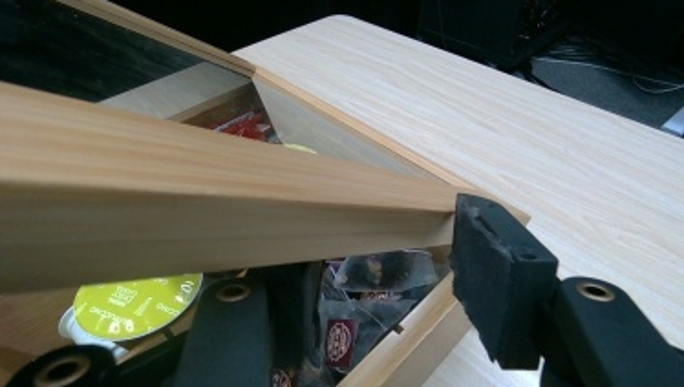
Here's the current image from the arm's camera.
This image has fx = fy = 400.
### Give the 3D distance separating the spot at (121, 302) and the spot at (469, 163). Reply in plain English.
In the real scene, the spot at (121, 302) and the spot at (469, 163) are separated by 11.3 in, point to point.

### Report the point-to-point distance between the spot at (399, 294) and the spot at (390, 0). Reply in plain English.
The segment joining the spot at (399, 294) and the spot at (390, 0) has a length of 60.3 in.

### I'm trying to figure out how much farther back the spot at (390, 0) is than the spot at (399, 294). Any idea? Reply in plain English.
Seen from the camera, the spot at (390, 0) lies further off than the spot at (399, 294) by about 51.5 in.

### Find the depth of the spot at (469, 163). Reply in plain English.
In camera coordinates, the spot at (469, 163) has a depth of 14.0 in.

### The spot at (121, 302) or the spot at (416, 128): which one is farther away from the camera? Reply in plain English.
Out of the spot at (121, 302) and the spot at (416, 128), the one further from the camera is the spot at (416, 128).

### Looking at this photo, what's the depth of the spot at (443, 125)? Reply in plain English.
The camera's distance to the spot at (443, 125) comes out to 15.7 in.

### Distance of the spot at (525, 15) from the lens? Reply in plain English.
The estimated depth of the spot at (525, 15) from the camera is 61.3 in.

### What distance separates the spot at (443, 125) from the spot at (525, 15)? Reply in plain English.
The straight-line distance between the spot at (443, 125) and the spot at (525, 15) is 57.8 in.

